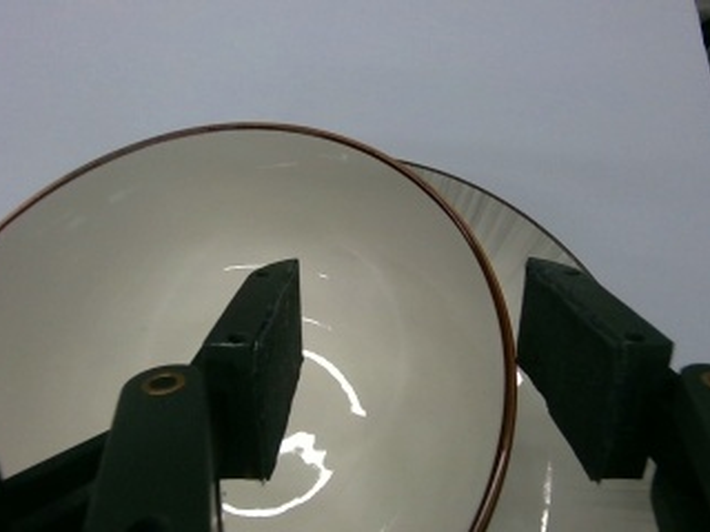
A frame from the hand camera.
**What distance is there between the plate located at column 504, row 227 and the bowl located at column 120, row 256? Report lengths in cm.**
Roughly 11.2 cm.

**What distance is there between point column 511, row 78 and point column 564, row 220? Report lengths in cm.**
Roughly 7.9 cm.

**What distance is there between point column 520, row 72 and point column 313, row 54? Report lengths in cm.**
Roughly 9.9 cm.

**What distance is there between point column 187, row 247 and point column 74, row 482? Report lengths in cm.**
Roughly 7.9 cm.

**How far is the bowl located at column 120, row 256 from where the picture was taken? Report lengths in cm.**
Roughly 12.4 cm.

